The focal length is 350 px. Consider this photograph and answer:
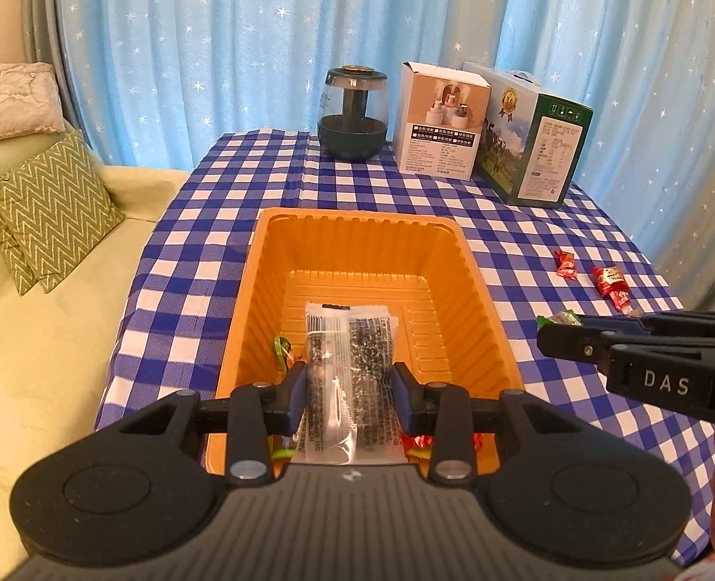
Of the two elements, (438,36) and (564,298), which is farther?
(438,36)

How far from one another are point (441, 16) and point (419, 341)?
2.495ft

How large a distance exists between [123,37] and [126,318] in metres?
0.99

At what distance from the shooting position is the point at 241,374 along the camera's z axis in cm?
22.4

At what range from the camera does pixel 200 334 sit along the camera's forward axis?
0.30 meters

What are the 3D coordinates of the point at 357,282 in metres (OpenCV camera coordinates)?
(0.000, -0.009, 0.376)

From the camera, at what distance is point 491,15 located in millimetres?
516

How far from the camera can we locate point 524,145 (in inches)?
18.17

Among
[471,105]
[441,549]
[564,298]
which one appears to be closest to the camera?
[441,549]

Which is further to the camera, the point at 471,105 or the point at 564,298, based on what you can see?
the point at 471,105

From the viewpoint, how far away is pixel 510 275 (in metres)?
0.41

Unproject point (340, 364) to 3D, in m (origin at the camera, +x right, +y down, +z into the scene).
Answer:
(-0.007, 0.032, 0.149)

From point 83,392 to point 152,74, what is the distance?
36.07 inches

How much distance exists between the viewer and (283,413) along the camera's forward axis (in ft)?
0.31

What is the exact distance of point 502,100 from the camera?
0.49m

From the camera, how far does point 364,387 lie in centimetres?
14.4

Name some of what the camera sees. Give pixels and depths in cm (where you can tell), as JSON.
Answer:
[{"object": "orange tray", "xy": [361, 232], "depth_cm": 36.1}, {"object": "clear snack packet", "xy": [349, 363]}]

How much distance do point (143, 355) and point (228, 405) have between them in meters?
0.25
